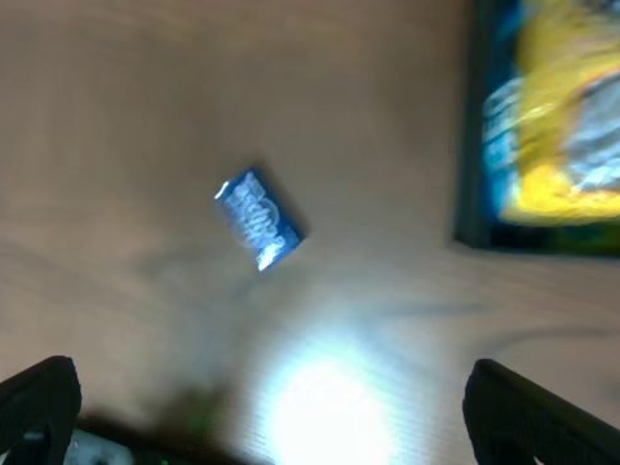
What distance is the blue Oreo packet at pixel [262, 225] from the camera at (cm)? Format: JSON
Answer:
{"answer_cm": 34.3}
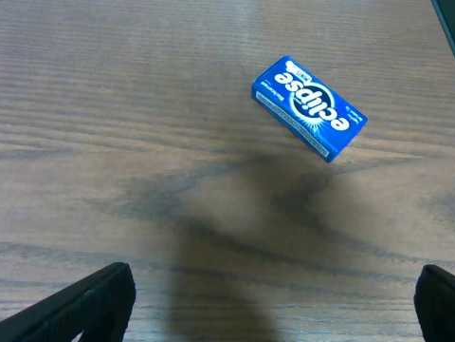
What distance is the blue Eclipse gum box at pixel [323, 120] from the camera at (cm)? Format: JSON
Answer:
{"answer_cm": 20.6}
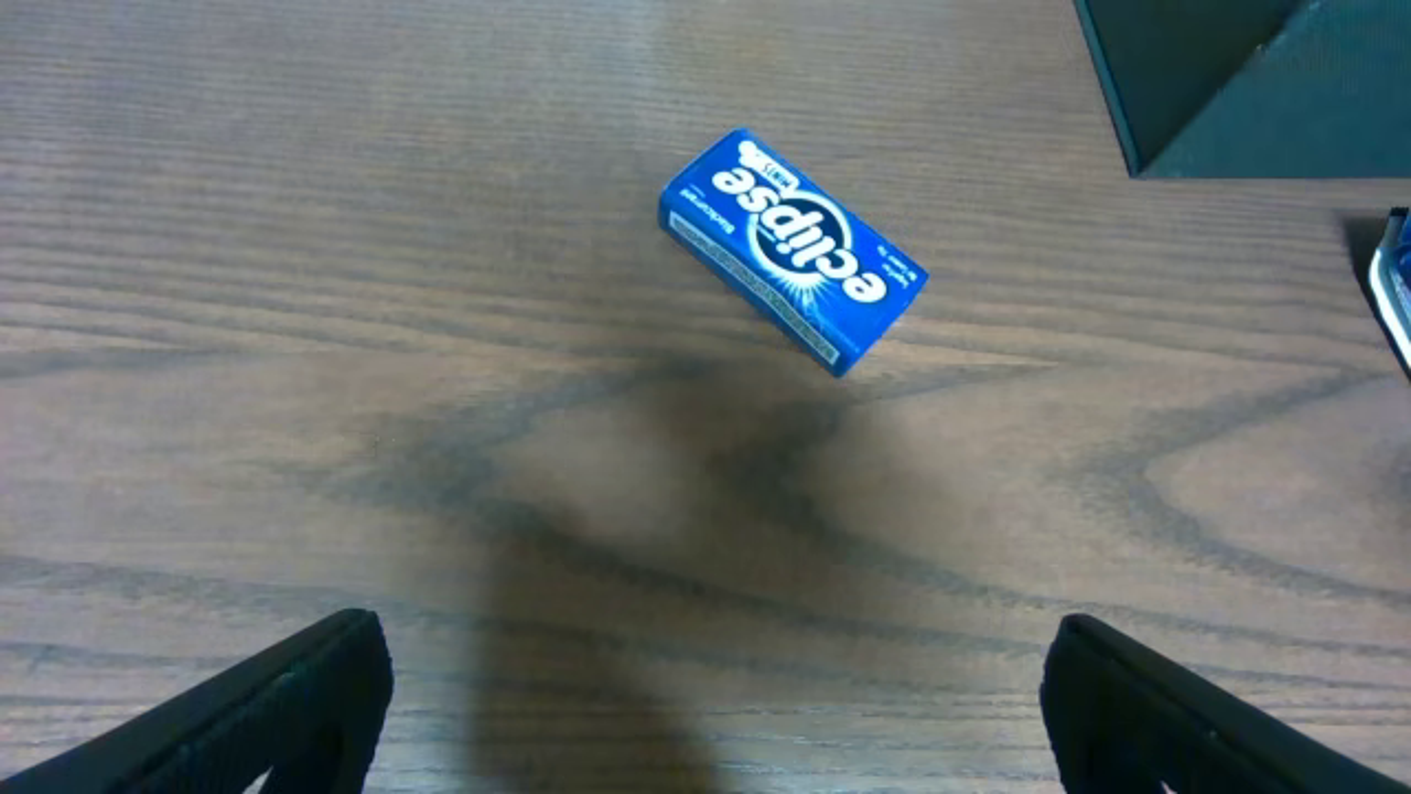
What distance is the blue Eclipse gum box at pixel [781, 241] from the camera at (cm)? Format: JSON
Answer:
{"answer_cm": 20.9}
